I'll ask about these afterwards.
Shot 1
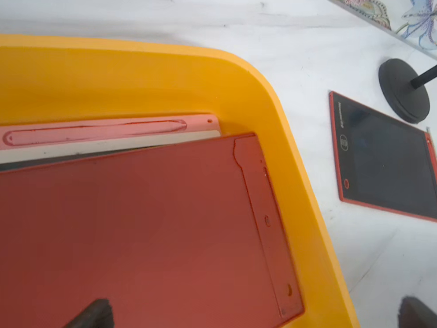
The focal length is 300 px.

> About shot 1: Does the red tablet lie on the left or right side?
left
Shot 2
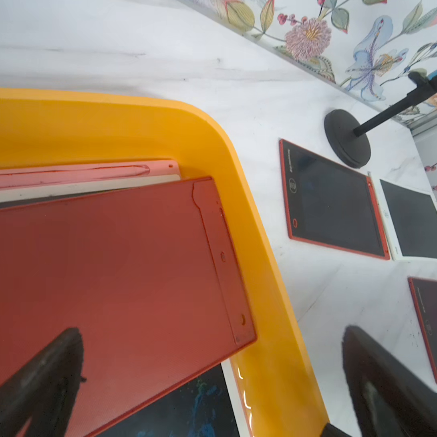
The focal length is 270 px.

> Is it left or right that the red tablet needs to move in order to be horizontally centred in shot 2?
right
